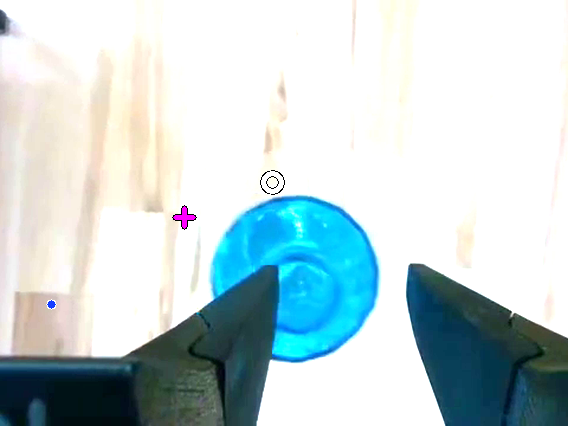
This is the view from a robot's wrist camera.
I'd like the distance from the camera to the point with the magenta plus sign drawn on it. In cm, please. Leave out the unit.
22.4
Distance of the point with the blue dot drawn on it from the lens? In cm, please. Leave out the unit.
22.4
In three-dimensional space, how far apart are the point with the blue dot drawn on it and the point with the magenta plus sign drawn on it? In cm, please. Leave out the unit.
8.9
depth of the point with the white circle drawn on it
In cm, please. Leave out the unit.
22.4
